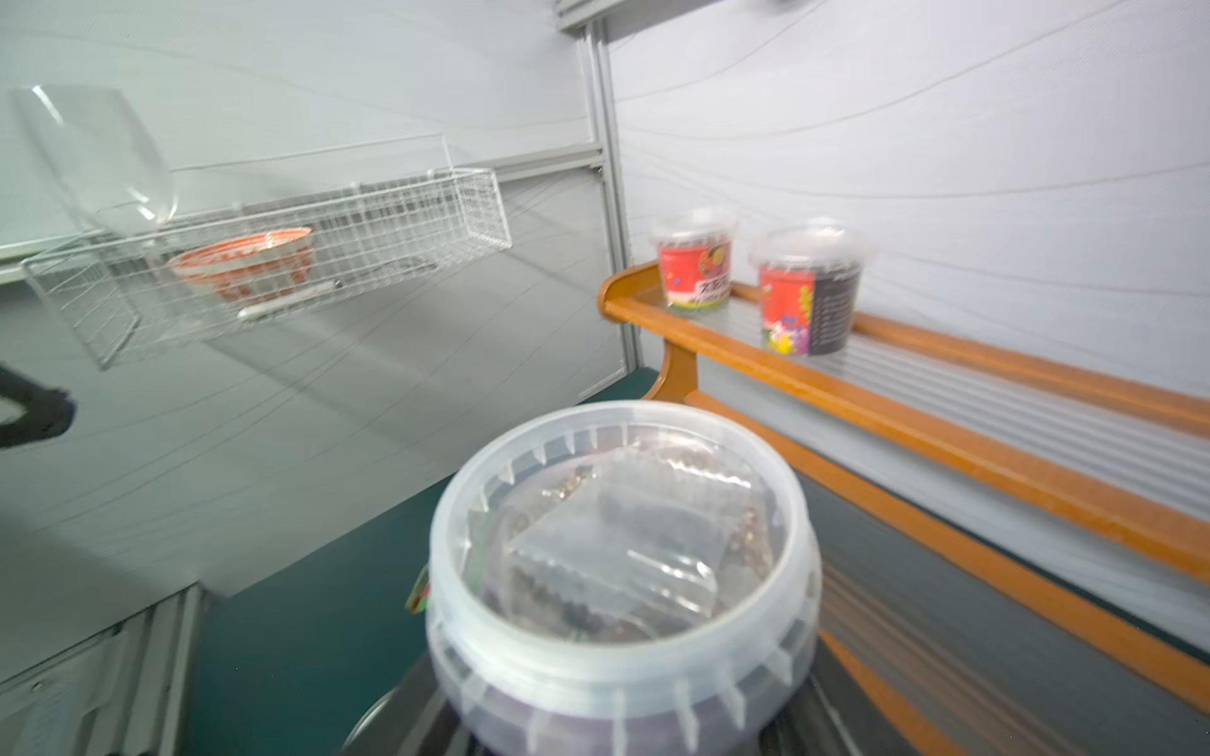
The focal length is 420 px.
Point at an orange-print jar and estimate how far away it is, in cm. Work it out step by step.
Location: (691, 237)
Edges: (660, 269), (731, 253)
Span in the image = sqrt((731 - 660)^2 + (269 - 253)^2) = 73 px
Actual span ≈ 5.4 cm
Distance = focal length * actual span / span in the image = 420 * 5.4 / 73 = 31.1 cm
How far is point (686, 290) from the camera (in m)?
0.330
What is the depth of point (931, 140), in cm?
41.9
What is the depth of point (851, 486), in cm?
36.0
